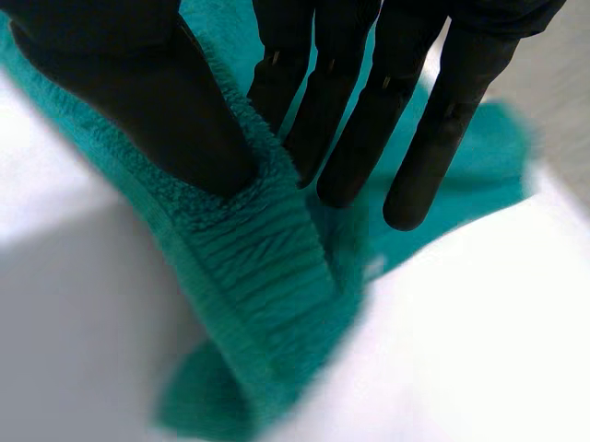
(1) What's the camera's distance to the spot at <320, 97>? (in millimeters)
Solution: 129 millimetres
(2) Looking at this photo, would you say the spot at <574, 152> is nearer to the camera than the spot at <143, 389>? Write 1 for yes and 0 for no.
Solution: 0
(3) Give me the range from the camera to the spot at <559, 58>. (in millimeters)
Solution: 480 millimetres
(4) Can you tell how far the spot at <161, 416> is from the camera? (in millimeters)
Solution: 110 millimetres
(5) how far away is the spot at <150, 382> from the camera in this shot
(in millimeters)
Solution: 112 millimetres
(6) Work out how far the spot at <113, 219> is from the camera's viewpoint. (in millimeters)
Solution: 127 millimetres
